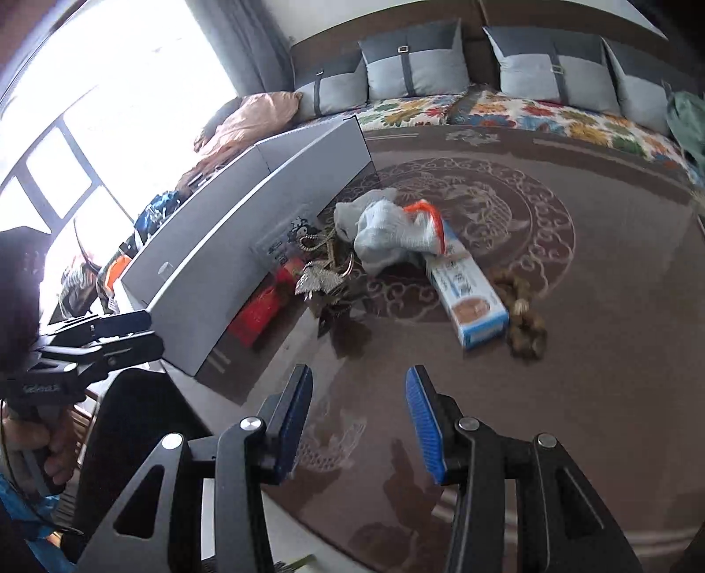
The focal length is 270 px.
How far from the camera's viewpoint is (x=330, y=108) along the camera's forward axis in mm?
1241

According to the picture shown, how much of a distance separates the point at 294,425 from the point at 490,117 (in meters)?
0.978

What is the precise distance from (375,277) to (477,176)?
0.780 feet

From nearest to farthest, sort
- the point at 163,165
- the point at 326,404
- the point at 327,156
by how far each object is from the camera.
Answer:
the point at 326,404, the point at 327,156, the point at 163,165

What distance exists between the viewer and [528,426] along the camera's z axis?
153mm

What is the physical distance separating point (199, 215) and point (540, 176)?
661 millimetres

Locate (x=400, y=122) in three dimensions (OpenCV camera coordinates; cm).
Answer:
(15.8, -65.9, 82.3)

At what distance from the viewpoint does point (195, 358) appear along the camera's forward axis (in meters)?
0.294

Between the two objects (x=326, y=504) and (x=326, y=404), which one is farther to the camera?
(x=326, y=404)

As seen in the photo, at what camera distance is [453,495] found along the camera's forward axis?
5.68 inches

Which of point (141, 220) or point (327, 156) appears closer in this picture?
point (327, 156)

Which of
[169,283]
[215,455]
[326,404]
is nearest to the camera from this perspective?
[215,455]

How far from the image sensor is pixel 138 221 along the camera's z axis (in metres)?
1.060

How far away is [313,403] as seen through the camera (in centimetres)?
22.6

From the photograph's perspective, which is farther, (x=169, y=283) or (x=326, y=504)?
(x=169, y=283)

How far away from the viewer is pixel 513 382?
17.7 centimetres

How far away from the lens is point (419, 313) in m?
0.246

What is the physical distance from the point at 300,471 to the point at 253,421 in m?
0.153

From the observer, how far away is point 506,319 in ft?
0.621

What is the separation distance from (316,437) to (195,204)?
0.547 metres

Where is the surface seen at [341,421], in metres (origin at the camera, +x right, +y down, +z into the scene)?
(-0.013, 0.098, 0.207)

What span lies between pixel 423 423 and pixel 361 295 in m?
0.203

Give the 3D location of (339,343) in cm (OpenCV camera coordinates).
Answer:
(-1.7, 3.9, 25.6)
